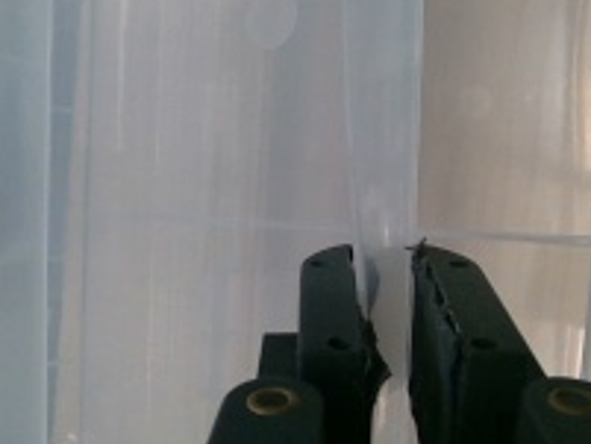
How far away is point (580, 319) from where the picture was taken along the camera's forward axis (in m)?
0.254

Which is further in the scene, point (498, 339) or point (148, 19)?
point (148, 19)

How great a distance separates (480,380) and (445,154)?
22.7cm

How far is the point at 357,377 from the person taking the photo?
7.9cm

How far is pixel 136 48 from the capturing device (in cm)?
22.1

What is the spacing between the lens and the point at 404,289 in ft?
0.379

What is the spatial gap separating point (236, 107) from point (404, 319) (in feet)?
0.346

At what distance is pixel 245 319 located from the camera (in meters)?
0.196

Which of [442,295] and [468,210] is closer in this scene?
[442,295]

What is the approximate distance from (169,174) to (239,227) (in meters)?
0.034

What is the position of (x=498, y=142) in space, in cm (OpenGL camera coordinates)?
(8.8, 3.4, -27.6)

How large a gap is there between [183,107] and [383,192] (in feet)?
0.350

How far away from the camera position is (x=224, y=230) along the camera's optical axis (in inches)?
7.91

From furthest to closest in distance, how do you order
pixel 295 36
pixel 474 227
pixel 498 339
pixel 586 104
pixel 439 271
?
pixel 474 227, pixel 586 104, pixel 295 36, pixel 439 271, pixel 498 339

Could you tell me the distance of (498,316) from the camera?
0.279 feet

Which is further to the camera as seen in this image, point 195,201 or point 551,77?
point 551,77

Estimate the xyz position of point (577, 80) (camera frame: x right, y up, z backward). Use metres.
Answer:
(0.114, 0.056, -0.256)

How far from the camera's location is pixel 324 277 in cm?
10.5

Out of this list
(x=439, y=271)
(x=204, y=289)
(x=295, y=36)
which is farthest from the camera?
(x=204, y=289)

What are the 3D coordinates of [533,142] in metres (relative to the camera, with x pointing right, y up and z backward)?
(0.100, 0.033, -0.267)

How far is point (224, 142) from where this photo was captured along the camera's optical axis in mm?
200

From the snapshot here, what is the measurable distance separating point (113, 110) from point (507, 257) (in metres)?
0.171
